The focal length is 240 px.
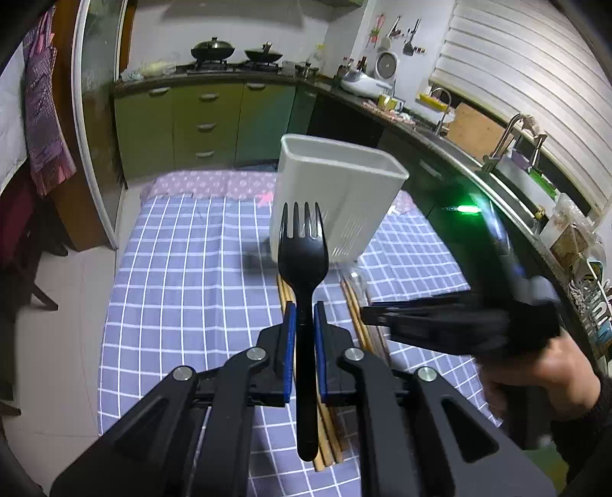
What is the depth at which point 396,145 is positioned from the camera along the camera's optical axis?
91.4 cm

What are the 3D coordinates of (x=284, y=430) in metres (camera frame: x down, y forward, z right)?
(0.175, 0.181, -0.019)

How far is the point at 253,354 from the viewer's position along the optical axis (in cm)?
7.9

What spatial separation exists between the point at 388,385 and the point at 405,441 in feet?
0.075

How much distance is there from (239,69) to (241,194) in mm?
1514

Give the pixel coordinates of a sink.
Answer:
(505, 192)

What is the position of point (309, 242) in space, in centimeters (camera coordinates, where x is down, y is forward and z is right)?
(-0.5, 13.0, 0.3)

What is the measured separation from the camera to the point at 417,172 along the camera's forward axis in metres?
0.863

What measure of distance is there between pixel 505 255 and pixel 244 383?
13.5cm

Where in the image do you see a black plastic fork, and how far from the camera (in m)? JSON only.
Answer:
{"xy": [302, 245], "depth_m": 0.129}

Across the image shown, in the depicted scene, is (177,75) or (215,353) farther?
(177,75)

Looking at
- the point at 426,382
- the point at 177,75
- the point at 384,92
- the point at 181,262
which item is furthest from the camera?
the point at 384,92

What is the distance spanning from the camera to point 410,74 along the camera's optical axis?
1171 millimetres

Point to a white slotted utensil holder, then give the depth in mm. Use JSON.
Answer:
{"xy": [337, 199], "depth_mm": 251}

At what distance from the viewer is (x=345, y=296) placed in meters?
0.309

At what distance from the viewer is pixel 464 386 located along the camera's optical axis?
239 millimetres

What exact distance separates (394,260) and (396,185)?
0.560 feet

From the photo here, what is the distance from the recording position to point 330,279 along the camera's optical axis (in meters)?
0.324

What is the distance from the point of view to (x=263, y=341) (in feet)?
0.299

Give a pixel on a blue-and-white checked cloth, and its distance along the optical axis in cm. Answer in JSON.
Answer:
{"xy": [184, 275], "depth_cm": 27.5}
